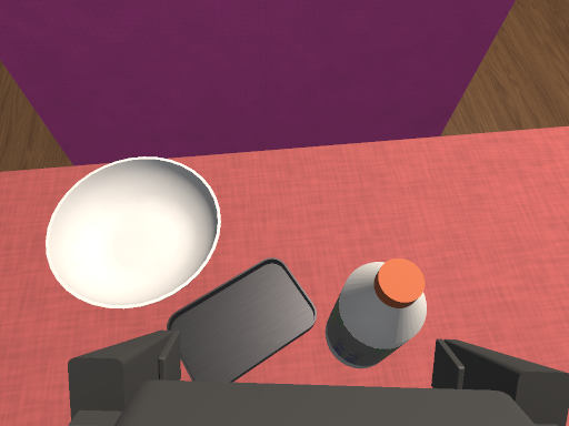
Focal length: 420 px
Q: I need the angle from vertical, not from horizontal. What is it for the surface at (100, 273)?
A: about 59°
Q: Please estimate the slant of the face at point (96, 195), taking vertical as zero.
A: about 40°
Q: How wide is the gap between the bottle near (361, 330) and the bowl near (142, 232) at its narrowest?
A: about 12 cm
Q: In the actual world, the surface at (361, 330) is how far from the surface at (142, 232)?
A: about 26 cm
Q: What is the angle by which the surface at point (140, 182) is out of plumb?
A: about 46°
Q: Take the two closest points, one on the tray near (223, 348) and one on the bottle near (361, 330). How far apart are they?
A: about 1 cm
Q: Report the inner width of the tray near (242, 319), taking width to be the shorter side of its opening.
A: about 8 cm
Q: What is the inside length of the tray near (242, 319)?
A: about 12 cm
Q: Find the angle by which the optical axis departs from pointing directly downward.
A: about 29°
